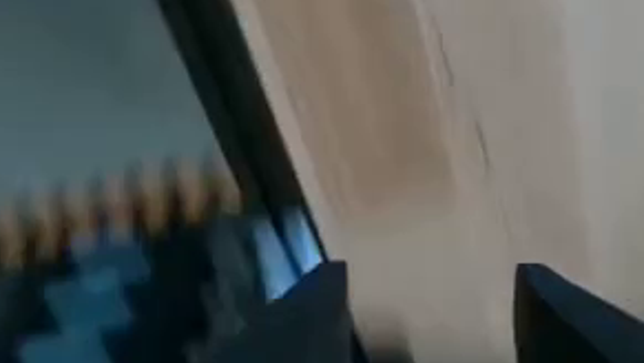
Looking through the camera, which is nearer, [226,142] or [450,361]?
[226,142]

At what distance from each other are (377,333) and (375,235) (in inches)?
1.89

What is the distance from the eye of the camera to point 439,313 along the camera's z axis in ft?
0.924

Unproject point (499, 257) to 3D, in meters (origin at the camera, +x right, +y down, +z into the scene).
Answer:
(0.067, 0.029, 0.266)

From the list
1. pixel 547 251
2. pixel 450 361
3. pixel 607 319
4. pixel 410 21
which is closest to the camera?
pixel 607 319

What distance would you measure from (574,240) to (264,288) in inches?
4.68

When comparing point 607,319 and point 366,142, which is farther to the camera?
point 366,142

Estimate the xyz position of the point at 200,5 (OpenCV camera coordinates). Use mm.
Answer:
(-36, -53, 219)

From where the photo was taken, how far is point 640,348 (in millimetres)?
74

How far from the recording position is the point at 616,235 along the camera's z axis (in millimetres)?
260

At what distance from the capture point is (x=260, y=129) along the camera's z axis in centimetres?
24.1

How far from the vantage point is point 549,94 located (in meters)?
0.231

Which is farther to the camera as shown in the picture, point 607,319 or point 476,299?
point 476,299

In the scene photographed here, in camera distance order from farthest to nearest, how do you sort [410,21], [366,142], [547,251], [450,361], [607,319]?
[450,361]
[547,251]
[366,142]
[410,21]
[607,319]

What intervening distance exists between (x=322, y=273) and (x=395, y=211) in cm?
15.7

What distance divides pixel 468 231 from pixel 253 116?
0.088 metres

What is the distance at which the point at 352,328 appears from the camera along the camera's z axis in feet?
0.937

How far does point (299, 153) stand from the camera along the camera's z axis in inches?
9.67

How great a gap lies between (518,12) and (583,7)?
0.065 ft

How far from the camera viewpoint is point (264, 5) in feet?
0.717

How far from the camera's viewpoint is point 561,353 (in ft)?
0.276

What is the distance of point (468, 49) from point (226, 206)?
0.111m

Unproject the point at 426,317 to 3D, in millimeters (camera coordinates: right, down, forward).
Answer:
(41, 54, 283)
